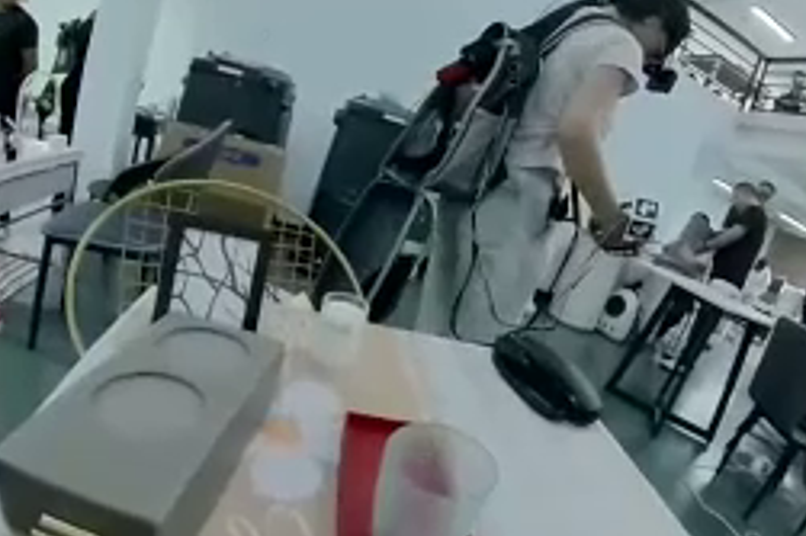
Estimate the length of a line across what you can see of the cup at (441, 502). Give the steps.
Physical span ≈ 6.6 cm
Opposite edges: (376, 493), (481, 508)
Span in the image = √((481 − 376)² + (508 − 493)²) = 106 px
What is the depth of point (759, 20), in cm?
438.1
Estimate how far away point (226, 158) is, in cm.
203.1
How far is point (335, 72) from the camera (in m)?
2.674
